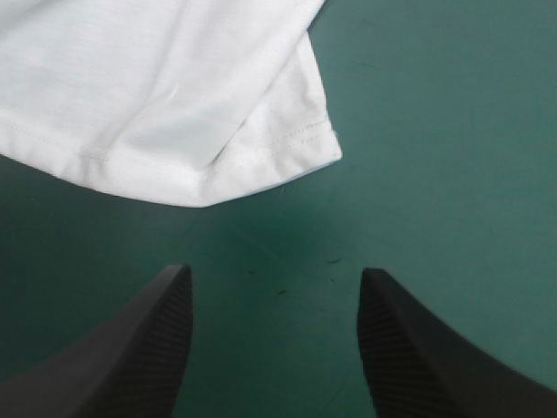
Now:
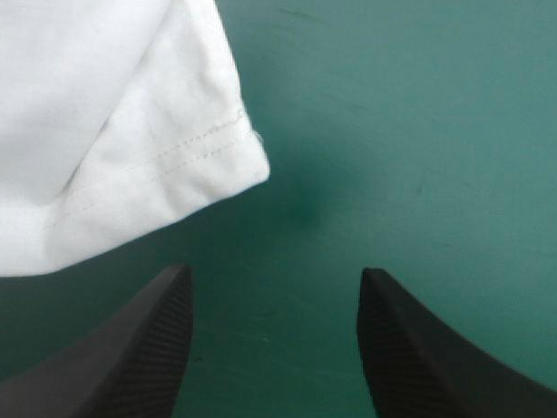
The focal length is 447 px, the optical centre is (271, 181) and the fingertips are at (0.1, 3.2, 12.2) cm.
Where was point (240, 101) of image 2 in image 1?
[326, 111]
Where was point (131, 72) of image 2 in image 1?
[263, 92]
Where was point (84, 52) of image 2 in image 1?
[241, 77]
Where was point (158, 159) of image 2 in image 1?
[272, 145]
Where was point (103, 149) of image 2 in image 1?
[241, 136]
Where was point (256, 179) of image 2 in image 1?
[333, 157]
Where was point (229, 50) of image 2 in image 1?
[321, 81]
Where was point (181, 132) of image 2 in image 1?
[288, 128]
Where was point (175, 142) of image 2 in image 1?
[284, 134]
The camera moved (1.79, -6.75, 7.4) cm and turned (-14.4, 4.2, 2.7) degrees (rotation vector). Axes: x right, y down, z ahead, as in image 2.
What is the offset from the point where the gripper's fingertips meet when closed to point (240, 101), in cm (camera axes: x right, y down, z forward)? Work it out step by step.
In image 1: (326, 111)
Lens distortion: small
Without the rotation = (326, 111) rotated by (14.4, -4.2, -2.7) degrees = (289, -13)
Shift in y = -13 - 101 = -114 px
Pixels from centre = -13 - 181 = -194 px
Depth = (focal length * move down - pixels from centre * move ahead) / shift = (447 * (-6.75) - (-194) * 7.4) / (-114) = (-3017.25 - (-1435.6)) / (-114) = -1581.65 / (-114) = 13.9 cm
Right of the camera = (x - centre x) * depth / focal length = (240 - 271) * 13.9 / 447 = -1.0 cm
Down from the camera = (y - centre y) * depth / focal length = (101 - 181) * 13.9 / 447 = -2.5 cm
From the fingertips = (right, down, depth) - fingertips = (-1.0, -2.5, 13.9) - (0.1, 3.2, 12.2) = (-1.1, -5.7, 1.7) cm
Would the fingertips close on that exact spot? no
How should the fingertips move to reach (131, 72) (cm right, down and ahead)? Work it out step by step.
In image 1: (263, 92)
Lens distortion: small
Without the rotation = (263, 92) rotated by (14.4, -4.2, -2.7) degrees = (220, -33)
Shift in y = -33 - 72 = -105 px
Pixels from centre = -33 - 181 = -214 px
Depth = (focal length * move down - pixels from centre * move ahead) / shift = (447 * (-6.75) - (-214) * 7.4) / (-105) = (-3017.25 - (-1583.6)) / (-105) = -1433.65 / (-105) = 13.7 cm
Right of the camera = (x - centre x) * depth / focal length = (131 - 271) * 13.7 / 447 = -4.3 cm
Down from the camera = (y - centre y) * depth / focal length = (72 - 181) * 13.7 / 447 = -3.3 cm
From the fingertips = (right, down, depth) - fingertips = (-4.3, -3.3, 13.7) - (0.1, 3.2, 12.2) = (-4.4, -6.5, 1.5) cm
Would the fingertips close on that exact spot? no
